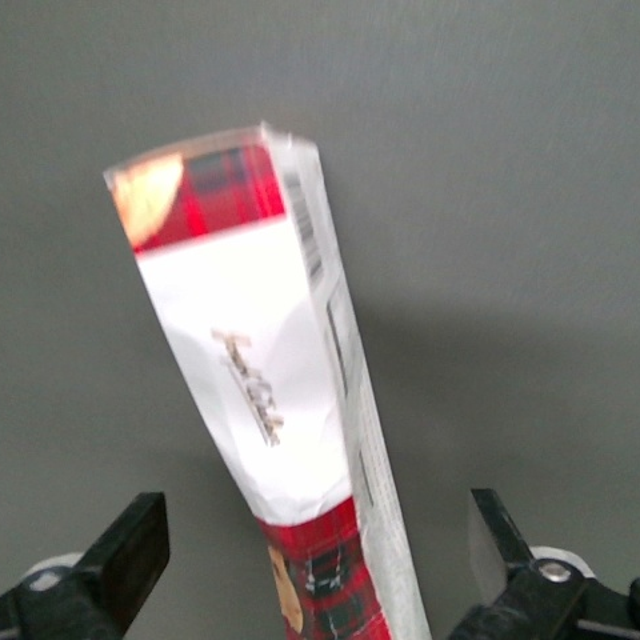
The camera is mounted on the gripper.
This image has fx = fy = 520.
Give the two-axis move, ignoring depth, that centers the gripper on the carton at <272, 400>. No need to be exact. 1 cm to the left; 4 cm up
